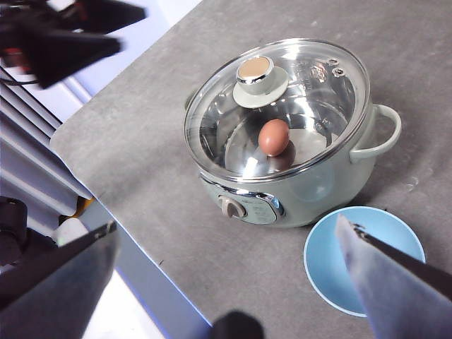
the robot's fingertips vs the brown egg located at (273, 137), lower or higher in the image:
Lower
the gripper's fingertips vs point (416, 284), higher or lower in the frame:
Higher
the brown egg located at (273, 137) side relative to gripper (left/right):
Right
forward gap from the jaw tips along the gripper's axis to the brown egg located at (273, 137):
12 in
